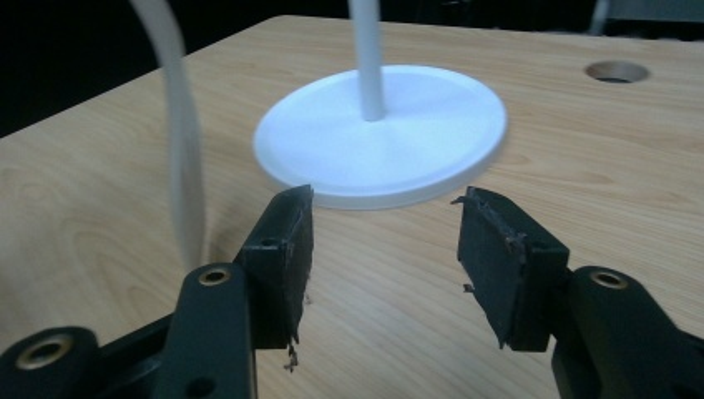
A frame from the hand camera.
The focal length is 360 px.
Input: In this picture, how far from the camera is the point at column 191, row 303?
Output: 64 millimetres
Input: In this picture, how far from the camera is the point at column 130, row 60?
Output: 598 millimetres
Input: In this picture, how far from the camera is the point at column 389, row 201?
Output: 234 millimetres
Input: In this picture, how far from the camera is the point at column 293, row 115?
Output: 331 millimetres
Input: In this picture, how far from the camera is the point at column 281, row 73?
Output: 439 millimetres
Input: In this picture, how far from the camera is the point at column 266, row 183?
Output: 277 millimetres
